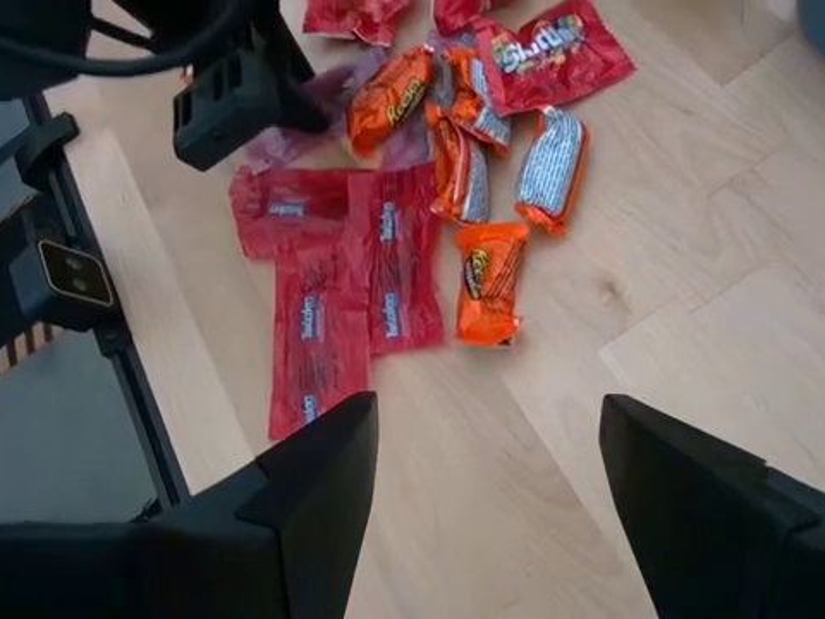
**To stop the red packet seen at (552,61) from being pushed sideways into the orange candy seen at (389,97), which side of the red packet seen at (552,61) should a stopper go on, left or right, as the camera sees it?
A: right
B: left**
B

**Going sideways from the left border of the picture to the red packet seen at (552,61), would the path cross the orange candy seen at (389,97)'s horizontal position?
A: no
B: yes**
B

